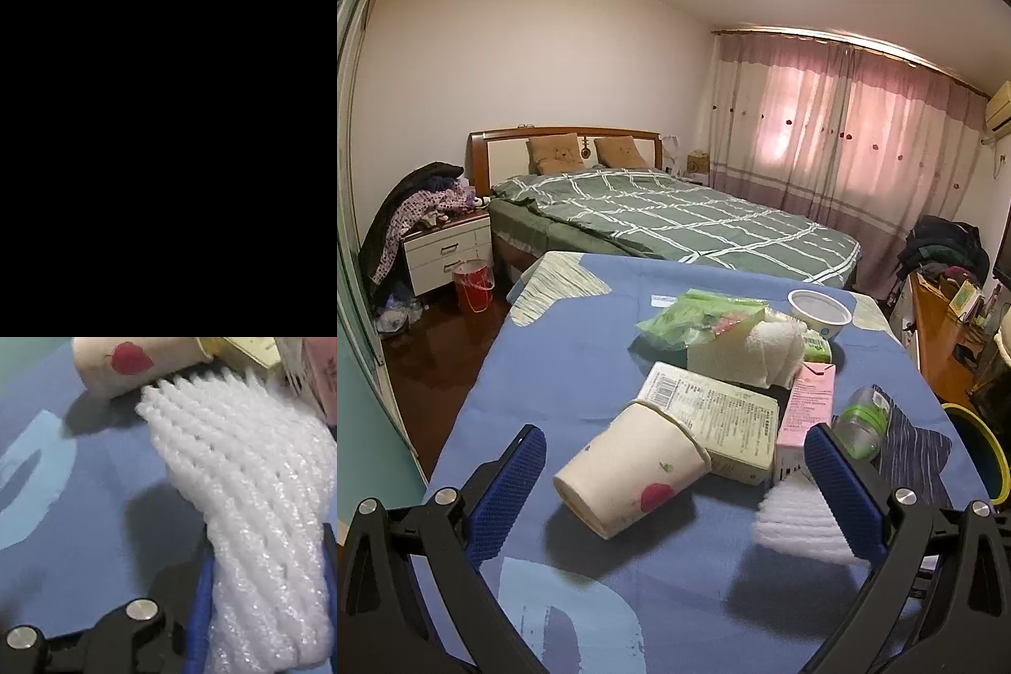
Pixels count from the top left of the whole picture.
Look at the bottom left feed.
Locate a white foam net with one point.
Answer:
(250, 493)

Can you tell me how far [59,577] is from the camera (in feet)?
0.720

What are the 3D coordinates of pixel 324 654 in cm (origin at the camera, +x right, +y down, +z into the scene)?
(3.6, 3.8, 8.8)

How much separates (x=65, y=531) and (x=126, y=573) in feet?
0.186

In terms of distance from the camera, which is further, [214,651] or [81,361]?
[81,361]

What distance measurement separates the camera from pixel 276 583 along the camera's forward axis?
0.099 meters

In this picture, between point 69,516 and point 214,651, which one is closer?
point 214,651

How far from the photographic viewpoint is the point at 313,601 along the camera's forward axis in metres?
0.095

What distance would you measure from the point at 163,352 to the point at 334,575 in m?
0.186

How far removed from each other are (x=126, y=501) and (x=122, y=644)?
15.8 centimetres

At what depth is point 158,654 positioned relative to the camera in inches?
3.01

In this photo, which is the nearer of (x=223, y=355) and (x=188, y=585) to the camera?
(x=188, y=585)

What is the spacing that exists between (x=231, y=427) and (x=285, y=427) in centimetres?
2.0

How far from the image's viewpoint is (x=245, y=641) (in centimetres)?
9.4

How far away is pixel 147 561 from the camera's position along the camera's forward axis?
0.202 m

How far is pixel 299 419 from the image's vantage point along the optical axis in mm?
138

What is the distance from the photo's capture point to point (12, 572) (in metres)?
0.236

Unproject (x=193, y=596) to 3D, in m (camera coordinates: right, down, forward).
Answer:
(0.005, 0.021, 0.090)
